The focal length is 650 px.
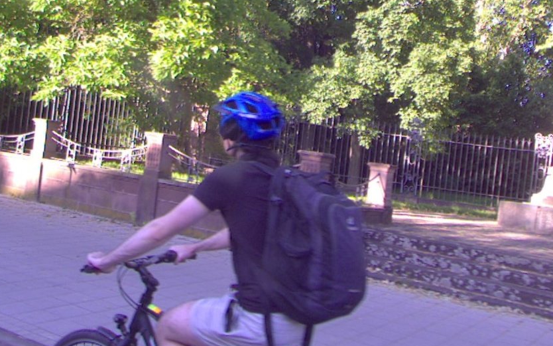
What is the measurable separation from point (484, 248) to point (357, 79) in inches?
613

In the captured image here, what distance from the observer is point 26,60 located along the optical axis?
38.2ft

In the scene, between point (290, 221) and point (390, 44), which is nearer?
point (290, 221)

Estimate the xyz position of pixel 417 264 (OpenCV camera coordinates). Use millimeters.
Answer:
(1920, 1195, 8799)

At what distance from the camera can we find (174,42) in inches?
398

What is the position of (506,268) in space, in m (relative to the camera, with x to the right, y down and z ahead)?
(3.01, 1.20, 8.39)

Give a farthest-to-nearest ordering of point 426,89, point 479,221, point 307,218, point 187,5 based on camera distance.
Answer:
point 426,89 > point 479,221 > point 187,5 > point 307,218

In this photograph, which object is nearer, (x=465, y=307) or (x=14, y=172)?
(x=465, y=307)

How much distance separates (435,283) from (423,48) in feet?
52.7

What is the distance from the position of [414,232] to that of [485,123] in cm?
5114

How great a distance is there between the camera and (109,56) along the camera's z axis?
1062cm

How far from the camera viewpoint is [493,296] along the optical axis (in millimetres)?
7836

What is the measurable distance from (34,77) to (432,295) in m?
8.10

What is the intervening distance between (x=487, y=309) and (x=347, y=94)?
16933 millimetres

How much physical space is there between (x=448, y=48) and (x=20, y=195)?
16165 mm

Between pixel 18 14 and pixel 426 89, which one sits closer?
pixel 18 14

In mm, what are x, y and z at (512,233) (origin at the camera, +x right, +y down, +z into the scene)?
(4432, 1083, 12089)

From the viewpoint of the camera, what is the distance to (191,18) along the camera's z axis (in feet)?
34.4

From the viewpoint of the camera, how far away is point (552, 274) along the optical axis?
8144 mm

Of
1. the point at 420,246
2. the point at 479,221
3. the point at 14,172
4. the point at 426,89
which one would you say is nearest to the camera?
the point at 420,246

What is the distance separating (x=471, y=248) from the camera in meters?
9.01

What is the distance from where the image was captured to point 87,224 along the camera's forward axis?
1031cm

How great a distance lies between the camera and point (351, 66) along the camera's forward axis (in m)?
24.4
